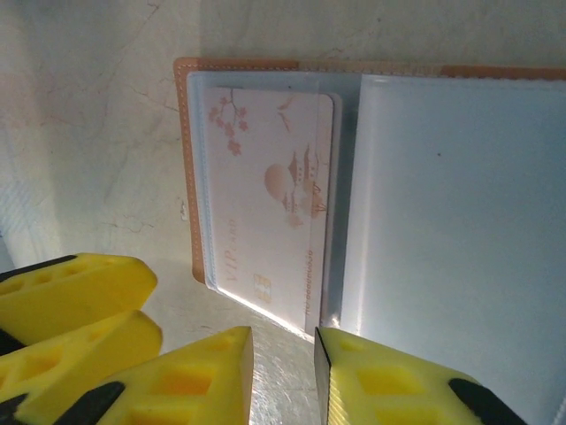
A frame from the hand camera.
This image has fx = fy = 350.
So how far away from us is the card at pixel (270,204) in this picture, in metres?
0.121 m.

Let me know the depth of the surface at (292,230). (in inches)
4.7 in.

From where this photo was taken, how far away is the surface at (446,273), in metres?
0.084 m.

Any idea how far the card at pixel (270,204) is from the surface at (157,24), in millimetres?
95 mm.

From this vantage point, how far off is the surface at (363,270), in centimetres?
10.3 cm.

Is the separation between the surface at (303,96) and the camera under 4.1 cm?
Nope.

